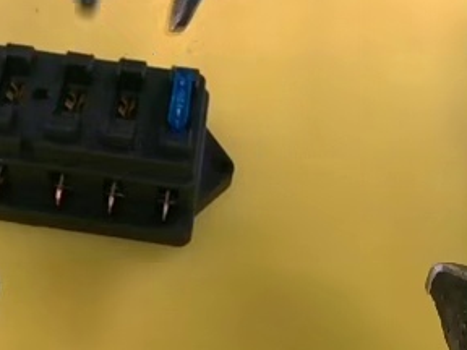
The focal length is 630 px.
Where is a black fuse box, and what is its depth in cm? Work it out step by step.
Pixel: (10, 132)
Edges: (36, 224), (60, 54)
Size in pixels = √((60 - 36)² + (224 - 54)²) = 172 px
Real size ≈ 4.9 cm
Depth = focal length · real size / size in pixels = 630 · 4.9 / 172 = 17.9 cm
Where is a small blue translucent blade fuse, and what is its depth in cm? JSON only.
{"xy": [179, 114], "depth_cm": 17.0}
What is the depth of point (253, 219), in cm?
19.1
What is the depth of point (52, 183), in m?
0.179
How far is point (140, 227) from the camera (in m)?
0.180
